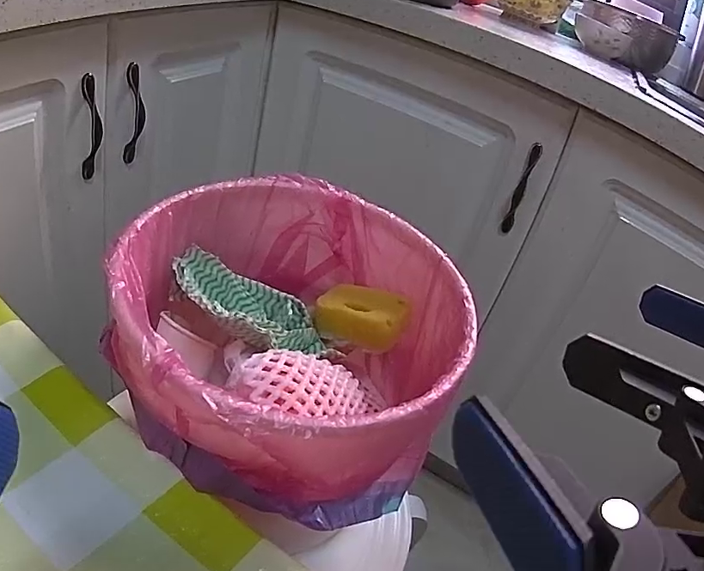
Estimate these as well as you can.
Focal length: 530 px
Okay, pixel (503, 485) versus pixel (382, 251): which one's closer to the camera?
pixel (503, 485)
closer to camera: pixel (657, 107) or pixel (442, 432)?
pixel (657, 107)
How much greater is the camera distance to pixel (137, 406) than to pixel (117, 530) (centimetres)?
approx. 5.6 centimetres
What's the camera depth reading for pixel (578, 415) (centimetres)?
approx. 75.8 centimetres
